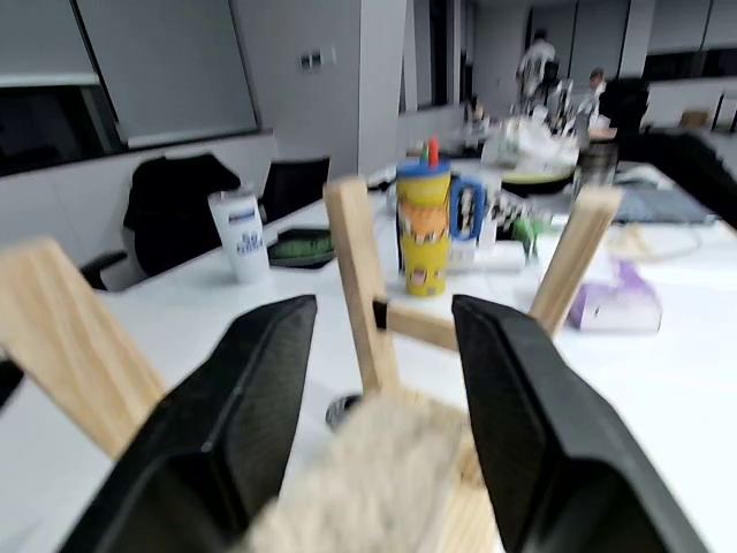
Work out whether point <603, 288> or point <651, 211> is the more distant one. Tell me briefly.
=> Between point <603, 288> and point <651, 211>, the more distant from the lens is point <651, 211>.
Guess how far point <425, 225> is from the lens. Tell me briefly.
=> The distance between the lens and point <425, 225> is 20.8 inches.
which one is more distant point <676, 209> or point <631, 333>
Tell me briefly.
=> Comparing point <631, 333> and point <676, 209>, the more distant object is point <676, 209>.
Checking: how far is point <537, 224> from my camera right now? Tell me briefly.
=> Point <537, 224> has a depth from the camera of 27.7 inches.
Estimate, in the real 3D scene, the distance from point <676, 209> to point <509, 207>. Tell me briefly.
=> Measured in 3D, the distance from point <676, 209> to point <509, 207> is 17.3 inches.
